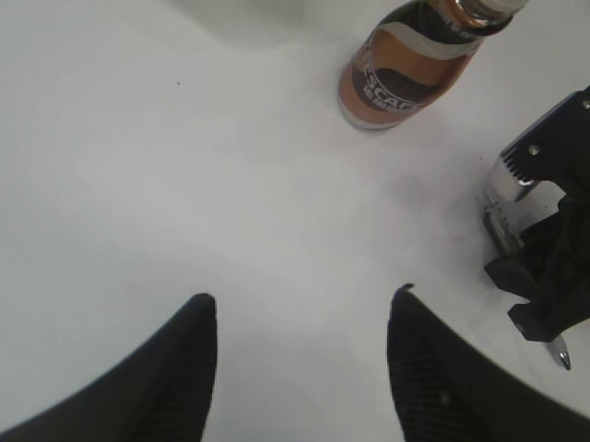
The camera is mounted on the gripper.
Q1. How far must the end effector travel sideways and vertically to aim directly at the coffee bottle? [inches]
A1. Right by 2.4 in; up by 2.4 in

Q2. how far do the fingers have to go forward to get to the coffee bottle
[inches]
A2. Approximately 6.0 in

